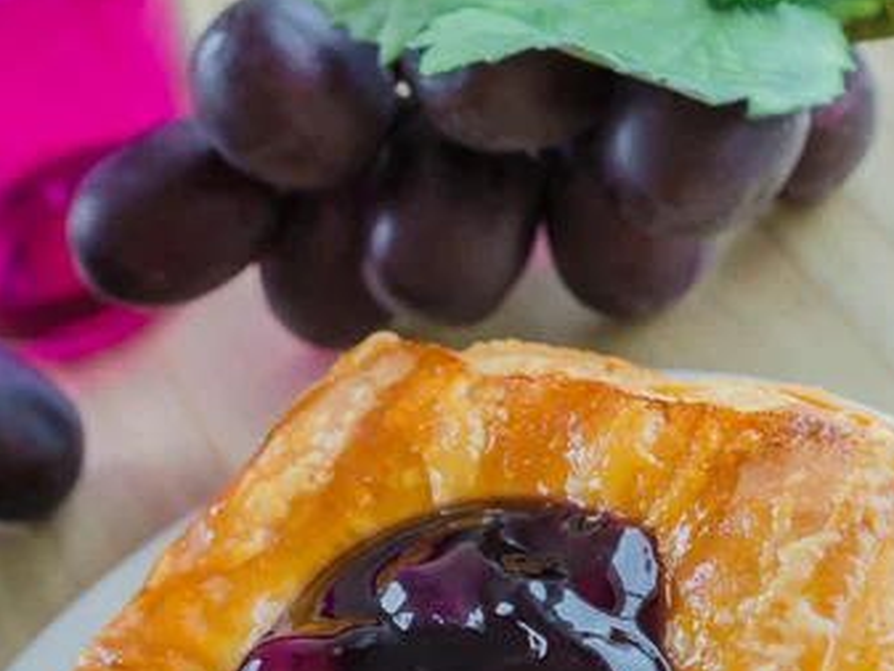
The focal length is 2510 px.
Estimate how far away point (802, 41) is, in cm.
28.0
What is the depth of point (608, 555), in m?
0.250
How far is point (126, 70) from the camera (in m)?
0.325
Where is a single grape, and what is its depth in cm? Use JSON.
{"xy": [513, 99], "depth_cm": 28.3}
